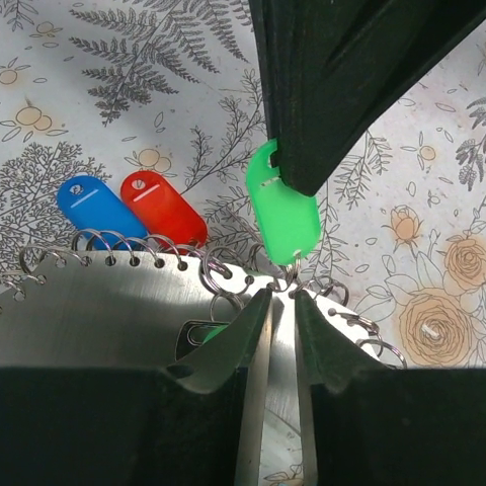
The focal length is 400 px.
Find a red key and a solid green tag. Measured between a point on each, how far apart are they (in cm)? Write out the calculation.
Red key: at (150, 196), depth ≈ 18.3 cm
Solid green tag: at (287, 215), depth ≈ 13.0 cm
Difference in the image plane ≈ 6.5 cm
Depth difference = 18.3 - 13.0 = 5.3 cm
Distance = √(difference in the image plane² + depth difference²) = √(6.5² + 5.3²) = 8.4 cm
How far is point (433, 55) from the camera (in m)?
0.10
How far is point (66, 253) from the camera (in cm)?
15.8
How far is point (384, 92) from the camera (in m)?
0.11
